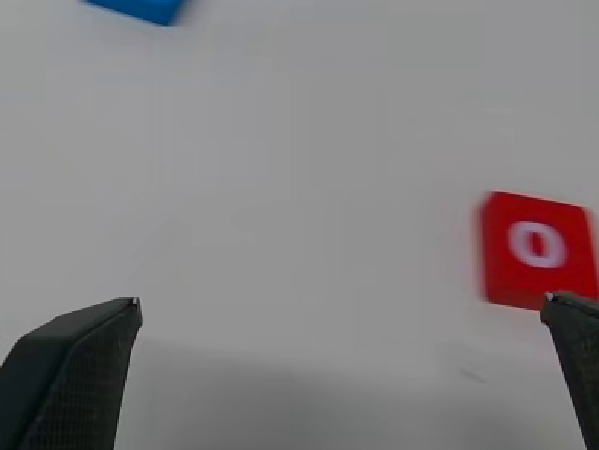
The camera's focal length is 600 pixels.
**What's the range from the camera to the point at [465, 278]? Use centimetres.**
Roughly 16.4 centimetres

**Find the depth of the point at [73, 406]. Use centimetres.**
Roughly 7.0 centimetres

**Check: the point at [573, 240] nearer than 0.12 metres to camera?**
No

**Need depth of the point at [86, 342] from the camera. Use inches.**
Roughly 3.0 inches

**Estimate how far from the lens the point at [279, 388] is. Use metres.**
Roughly 0.116 metres

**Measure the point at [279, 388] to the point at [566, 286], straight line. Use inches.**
Roughly 3.3 inches

